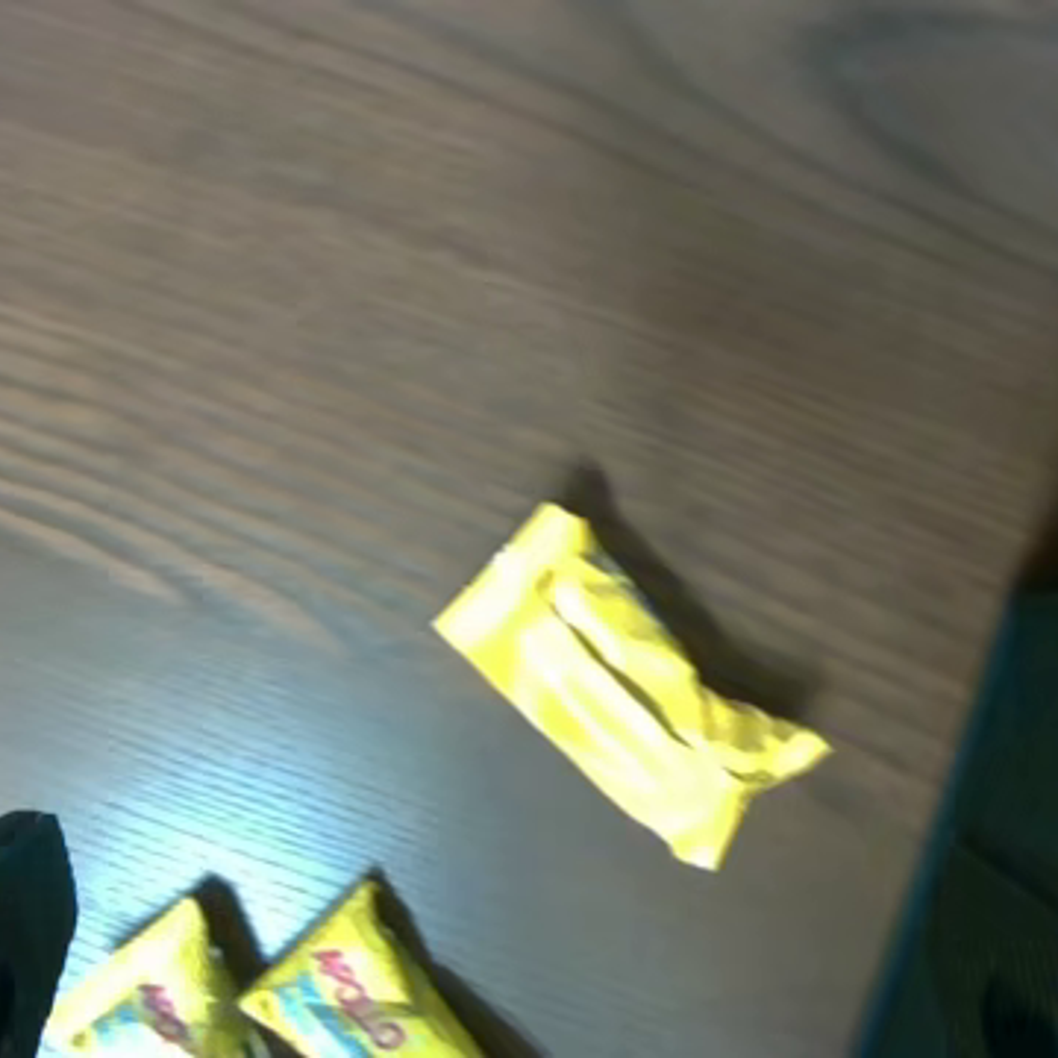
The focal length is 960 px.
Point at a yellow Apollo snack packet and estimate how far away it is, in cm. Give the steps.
Position in the image: (548, 621)
Endpoints: (492, 564), (748, 798)
Span in pixels = √((748 - 492)² + (798 - 564)²) = 347 px
Actual span ≈ 10.5 cm
Depth = focal length × actual span / span in pixels = 960 × 10.5 / 347 = 29.0 cm
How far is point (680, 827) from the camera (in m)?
0.30
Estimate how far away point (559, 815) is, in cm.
31.8
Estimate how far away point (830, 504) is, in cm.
32.4
